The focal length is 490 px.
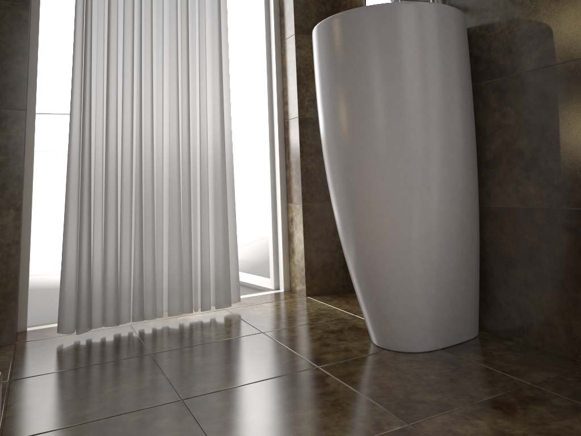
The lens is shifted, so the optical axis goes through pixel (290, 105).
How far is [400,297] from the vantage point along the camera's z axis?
4.10 feet

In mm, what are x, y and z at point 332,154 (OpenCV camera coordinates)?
(117, 137, 1355)

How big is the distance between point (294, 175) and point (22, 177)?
1002 mm

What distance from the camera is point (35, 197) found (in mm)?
3726

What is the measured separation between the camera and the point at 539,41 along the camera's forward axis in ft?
4.20

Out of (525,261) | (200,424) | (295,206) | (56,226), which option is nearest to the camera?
(200,424)

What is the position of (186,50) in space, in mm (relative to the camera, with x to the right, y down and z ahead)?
(-385, -201, 1815)

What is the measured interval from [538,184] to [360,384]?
2.18 ft

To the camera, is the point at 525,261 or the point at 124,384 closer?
the point at 124,384

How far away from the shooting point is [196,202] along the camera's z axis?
1753 millimetres

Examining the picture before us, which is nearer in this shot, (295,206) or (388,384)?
(388,384)

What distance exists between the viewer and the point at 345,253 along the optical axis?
1378mm

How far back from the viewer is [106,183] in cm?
161

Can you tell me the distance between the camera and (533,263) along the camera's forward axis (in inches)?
50.1

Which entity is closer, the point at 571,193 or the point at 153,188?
the point at 571,193

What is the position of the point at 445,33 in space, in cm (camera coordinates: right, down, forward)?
(41, -19, 130)

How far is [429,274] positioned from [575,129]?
0.50 metres

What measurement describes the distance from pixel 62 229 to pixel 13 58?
2.59 metres

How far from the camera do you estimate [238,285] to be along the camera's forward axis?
1.79 meters

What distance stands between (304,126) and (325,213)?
0.37 meters

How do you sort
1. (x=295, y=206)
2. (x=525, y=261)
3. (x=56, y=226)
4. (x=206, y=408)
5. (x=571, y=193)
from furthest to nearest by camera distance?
1. (x=56, y=226)
2. (x=295, y=206)
3. (x=525, y=261)
4. (x=571, y=193)
5. (x=206, y=408)

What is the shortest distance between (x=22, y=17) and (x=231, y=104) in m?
1.09

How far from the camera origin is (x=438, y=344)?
1275 mm
